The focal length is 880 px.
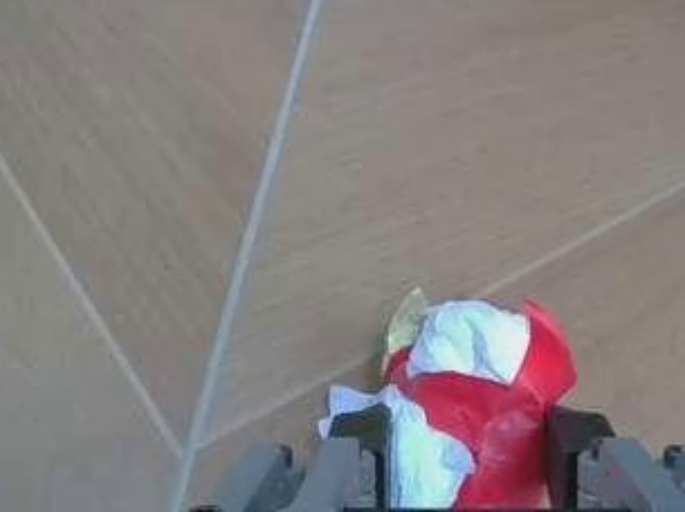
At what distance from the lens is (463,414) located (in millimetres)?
205

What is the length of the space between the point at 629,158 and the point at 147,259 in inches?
8.33

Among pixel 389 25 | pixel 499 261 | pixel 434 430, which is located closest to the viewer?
pixel 434 430

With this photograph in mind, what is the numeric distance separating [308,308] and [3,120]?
11.0 centimetres

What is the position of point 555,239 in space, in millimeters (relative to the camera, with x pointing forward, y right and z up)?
(325, 80, 6)

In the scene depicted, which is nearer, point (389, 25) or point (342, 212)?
point (342, 212)

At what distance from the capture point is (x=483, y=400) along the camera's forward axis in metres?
0.206

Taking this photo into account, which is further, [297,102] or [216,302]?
[297,102]

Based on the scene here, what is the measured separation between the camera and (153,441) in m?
0.235

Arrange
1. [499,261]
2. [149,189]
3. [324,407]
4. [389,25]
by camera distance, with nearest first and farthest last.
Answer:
[324,407]
[149,189]
[499,261]
[389,25]

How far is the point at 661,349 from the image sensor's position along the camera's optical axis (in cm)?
31.0

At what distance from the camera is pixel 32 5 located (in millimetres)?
307

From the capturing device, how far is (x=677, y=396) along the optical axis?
300 mm

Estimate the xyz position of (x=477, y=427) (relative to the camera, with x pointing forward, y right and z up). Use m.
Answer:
(0.204, 0.032, -0.040)

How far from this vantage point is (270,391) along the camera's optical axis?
0.830 ft

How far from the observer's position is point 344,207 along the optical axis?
30.1 centimetres

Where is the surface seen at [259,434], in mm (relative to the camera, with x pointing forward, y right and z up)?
(243, -22, -48)

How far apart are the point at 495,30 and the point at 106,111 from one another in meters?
0.182

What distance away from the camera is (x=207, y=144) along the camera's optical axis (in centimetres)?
29.8

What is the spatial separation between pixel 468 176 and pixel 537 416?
0.141 m

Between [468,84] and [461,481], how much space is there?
0.669 feet

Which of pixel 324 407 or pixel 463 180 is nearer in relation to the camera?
pixel 324 407

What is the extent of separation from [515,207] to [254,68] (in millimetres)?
110
